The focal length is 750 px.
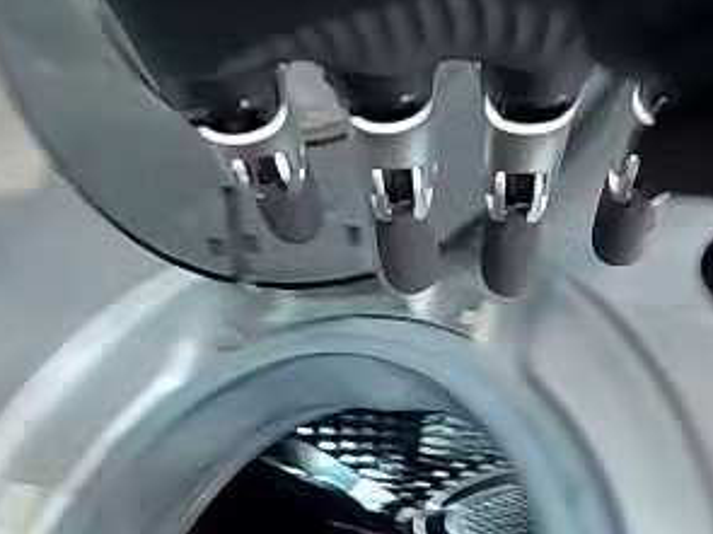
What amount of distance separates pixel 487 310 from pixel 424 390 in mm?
53

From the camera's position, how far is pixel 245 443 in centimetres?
45.9

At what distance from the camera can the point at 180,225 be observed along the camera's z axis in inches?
17.89

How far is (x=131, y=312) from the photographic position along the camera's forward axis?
47.9 cm

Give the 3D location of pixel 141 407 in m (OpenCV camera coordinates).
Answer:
(-0.125, 0.084, 0.459)

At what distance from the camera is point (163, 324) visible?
1.541 ft

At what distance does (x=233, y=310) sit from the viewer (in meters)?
0.45

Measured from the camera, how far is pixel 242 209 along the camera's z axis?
0.42 m

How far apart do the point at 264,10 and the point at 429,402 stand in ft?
1.03

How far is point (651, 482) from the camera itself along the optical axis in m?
0.28

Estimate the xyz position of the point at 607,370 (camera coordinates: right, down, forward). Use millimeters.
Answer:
(107, 44, 310)

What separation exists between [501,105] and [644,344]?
21.5 centimetres

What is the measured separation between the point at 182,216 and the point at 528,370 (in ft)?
0.73

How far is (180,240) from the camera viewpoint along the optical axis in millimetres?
456

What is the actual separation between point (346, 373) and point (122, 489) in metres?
0.15

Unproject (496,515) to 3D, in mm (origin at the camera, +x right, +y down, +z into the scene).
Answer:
(142, 256, 741)

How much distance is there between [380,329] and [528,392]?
9.6cm

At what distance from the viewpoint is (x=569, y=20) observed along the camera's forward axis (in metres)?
0.07
